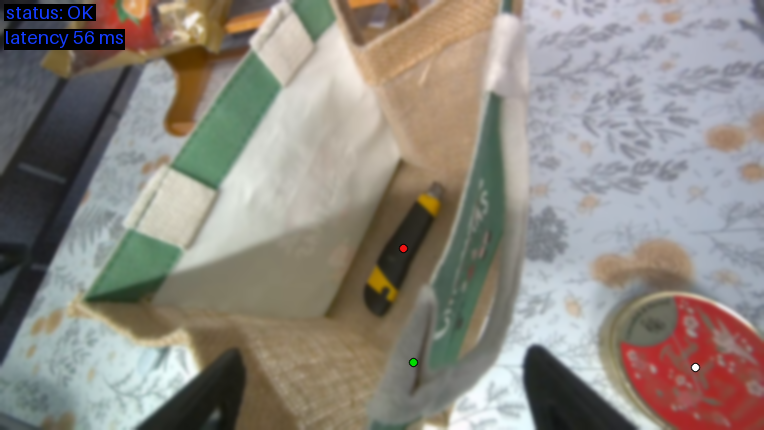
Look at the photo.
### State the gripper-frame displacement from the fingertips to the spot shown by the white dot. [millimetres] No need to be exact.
236mm to the right; 112mm down; 79mm forward

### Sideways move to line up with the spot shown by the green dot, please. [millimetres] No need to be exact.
10mm to the right

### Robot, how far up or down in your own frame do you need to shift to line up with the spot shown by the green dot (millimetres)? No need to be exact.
4mm up

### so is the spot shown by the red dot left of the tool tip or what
no

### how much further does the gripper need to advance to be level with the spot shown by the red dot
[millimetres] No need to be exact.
221mm

